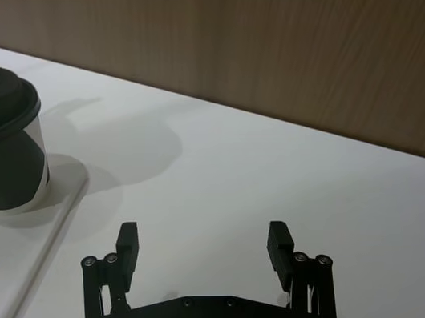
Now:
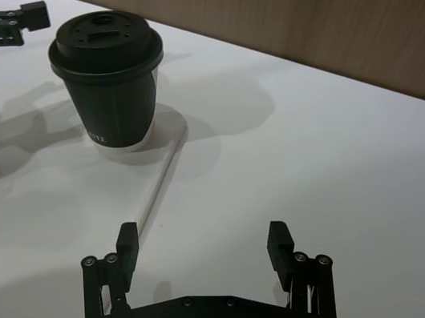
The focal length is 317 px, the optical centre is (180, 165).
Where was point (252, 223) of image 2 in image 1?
[149, 284]
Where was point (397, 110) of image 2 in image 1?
[301, 144]
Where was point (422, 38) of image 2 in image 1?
[313, 75]
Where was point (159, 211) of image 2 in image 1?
[46, 279]
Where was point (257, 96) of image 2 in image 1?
[165, 139]
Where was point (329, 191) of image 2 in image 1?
[233, 237]
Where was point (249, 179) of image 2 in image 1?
[150, 232]
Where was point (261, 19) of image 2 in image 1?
[169, 61]
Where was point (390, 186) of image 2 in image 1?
[294, 226]
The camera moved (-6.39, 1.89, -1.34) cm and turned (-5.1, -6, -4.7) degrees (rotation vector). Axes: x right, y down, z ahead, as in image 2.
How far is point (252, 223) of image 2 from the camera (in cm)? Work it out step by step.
Match in image 1: (149, 284)
Lens distortion: small
With the camera's turn undone = (149, 284) rotated by (5.1, 6, 4.7) degrees = (175, 251)
Shift in x = 175 - 252 = -77 px
Pixels from centre = 175 - 180 = -5 px
Depth = (focal length * move right - pixels from centre * move ahead) / shift = (317 * (-6.39) - (-5) * (-1.34)) / (-77) = (-2025.63 - 6.7) / (-77) = -2032.33 / (-77) = 26.4 cm
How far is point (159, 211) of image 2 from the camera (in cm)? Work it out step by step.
Match in image 1: (46, 279)
Lens distortion: small
With the camera's turn undone = (46, 279) rotated by (5.1, 6, 4.7) degrees = (79, 235)
Shift in x = 79 - 159 = -80 px
Pixels from centre = 79 - 180 = -101 px
Depth = (focal length * move right - pixels from centre * move ahead) / shift = (317 * (-6.39) - (-101) * (-1.34)) / (-80) = (-2025.63 - 135.34) / (-80) = -2160.97 / (-80) = 27.0 cm
